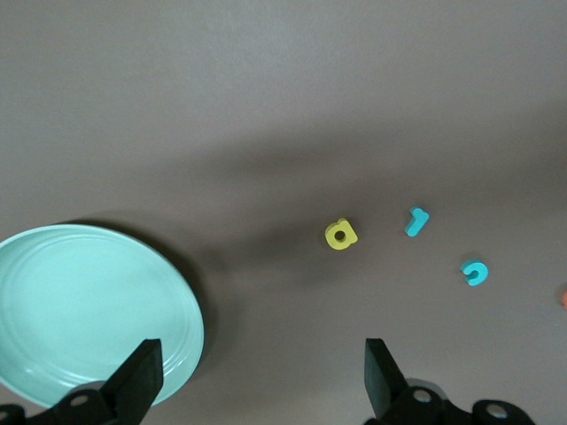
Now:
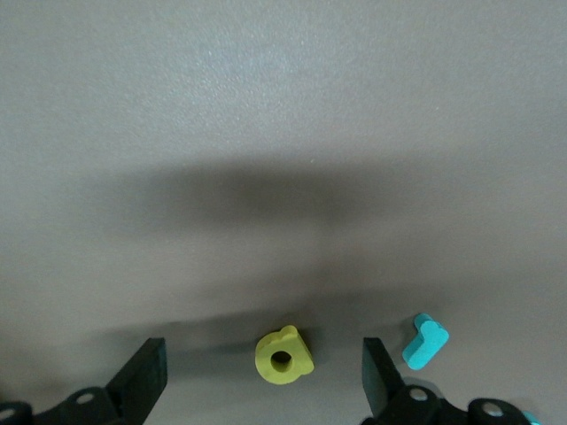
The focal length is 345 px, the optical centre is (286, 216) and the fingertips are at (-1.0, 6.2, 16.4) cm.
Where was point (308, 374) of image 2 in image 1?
[355, 242]
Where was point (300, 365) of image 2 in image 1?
[350, 237]
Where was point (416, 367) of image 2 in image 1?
[412, 235]
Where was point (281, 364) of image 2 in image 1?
[340, 238]
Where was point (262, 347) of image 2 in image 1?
[329, 229]
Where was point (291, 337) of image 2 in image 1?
[344, 222]
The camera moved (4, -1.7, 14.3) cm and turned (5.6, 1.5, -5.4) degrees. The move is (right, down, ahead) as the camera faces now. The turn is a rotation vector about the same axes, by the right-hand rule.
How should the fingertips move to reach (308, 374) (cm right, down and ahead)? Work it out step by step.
Same point in image 1: (355, 242)
Lens distortion: small
Corrected for the turn = (355, 242) rotated by (-5.6, -1.5, 5.4) degrees = (342, 282)
Shift in y = 282 - 374 = -92 px
Pixels from centre = 282 - 216 = 66 px
Depth = (focal length * move down - pixels from centre * move ahead) / shift = (345 * (-1.7) - 66 * 14.3) / (-92) = (-586.5 - 943.8) / (-92) = -1530.3 / (-92) = 16.6 cm
Right of the camera = (x - centre x) * depth / focal length = (308 - 286) * 16.6 / 345 = 1.1 cm
Down from the camera = (y - centre y) * depth / focal length = (374 - 216) * 16.6 / 345 = 7.6 cm
From the fingertips = (right, down, depth) - fingertips = (1.1, 7.6, 16.6) - (-1.0, 6.2, 16.4) = (2.1, 1.4, 0.2) cm
Between the fingers? maybe
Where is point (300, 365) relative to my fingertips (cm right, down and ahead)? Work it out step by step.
Same point in image 1: (350, 237)
Lens distortion: small
Corrected for the turn = (350, 237) rotated by (-5.6, -1.5, 5.4) degrees = (338, 277)
Shift in y = 277 - 365 = -88 px
Pixels from centre = 277 - 216 = 61 px
Depth = (focal length * move down - pixels from centre * move ahead) / shift = (345 * (-1.7) - 61 * 14.3) / (-88) = (-586.5 - 872.3) / (-88) = -1458.8 / (-88) = 16.6 cm
Right of the camera = (x - centre x) * depth / focal length = (300 - 286) * 16.6 / 345 = 0.7 cm
Down from the camera = (y - centre y) * depth / focal length = (365 - 216) * 16.6 / 345 = 7.2 cm
From the fingertips = (right, down, depth) - fingertips = (0.7, 7.2, 16.6) - (-1.0, 6.2, 16.4) = (1.7, 1.0, 0.2) cm
Between the fingers? maybe
